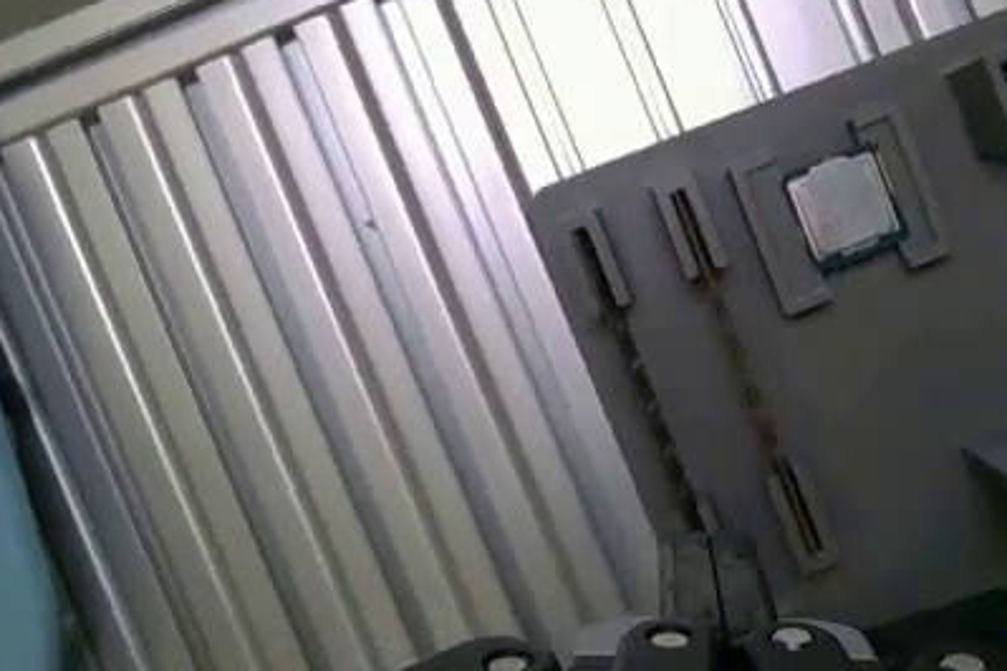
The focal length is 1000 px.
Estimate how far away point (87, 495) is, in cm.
37.2
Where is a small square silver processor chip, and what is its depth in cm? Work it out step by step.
Pixel: (841, 198)
Edge pixels: (826, 160), (862, 251)
Size in the image = √((862 - 826)² + (251 - 160)²) = 98 px
Real size ≈ 3.5 cm
Depth = focal length × real size / size in the image = 1000 × 3.5 / 98 = 35.7 cm
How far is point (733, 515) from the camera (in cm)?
36.5
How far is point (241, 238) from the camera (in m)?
0.372
